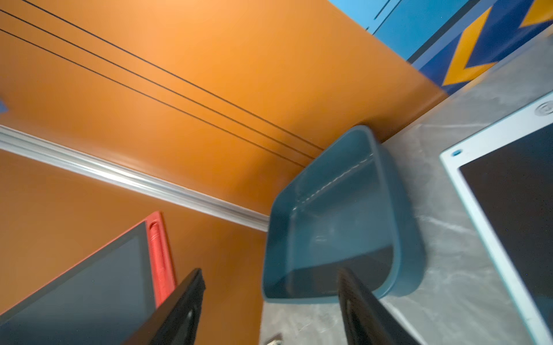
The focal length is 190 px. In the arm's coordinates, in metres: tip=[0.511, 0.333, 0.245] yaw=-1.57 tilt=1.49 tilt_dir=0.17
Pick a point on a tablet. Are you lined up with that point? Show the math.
Tablet: at (498, 166)
Where the gripper would land if it went straight down: below the image
Gap right in the image ≈ 0.085 m
Gap up in the image ≈ 0.126 m
Image right, in the arm's axes = (cos(yaw), sin(yaw)) = (cos(-1.57), sin(-1.57)) = (0.001, -1.000)
Image up, in the arm's axes = (-sin(yaw), cos(yaw)) = (1.000, 0.001)
Move = gap right * image right + gap up * image up = 0.085 * (0.001, -1.000) + 0.126 * (1.000, 0.001) = (0.126, -0.085) m
Target = tip + move = (0.511, 0.333) + (0.126, -0.085) = (0.637, 0.248) m
Distance to move = sqrt(0.126^2 + (-0.085)^2) = 0.152 m
Lined up (within 0.02 m)? 0.152 >= 0.02, so no
